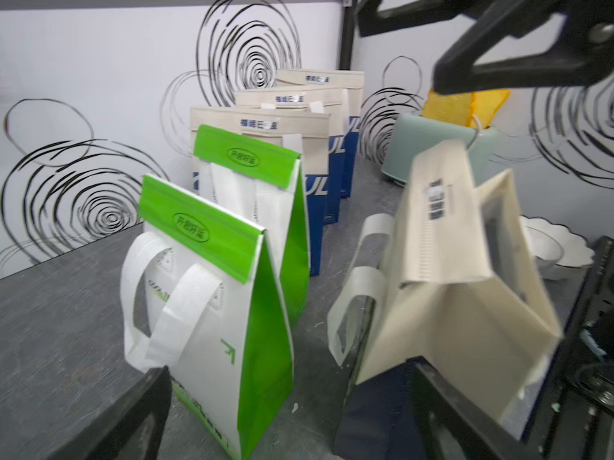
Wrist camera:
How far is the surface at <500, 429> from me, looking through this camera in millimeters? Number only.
66
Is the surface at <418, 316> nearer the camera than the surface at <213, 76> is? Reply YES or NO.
YES
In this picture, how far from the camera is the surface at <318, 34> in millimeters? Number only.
768
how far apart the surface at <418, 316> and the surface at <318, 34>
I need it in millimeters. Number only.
857
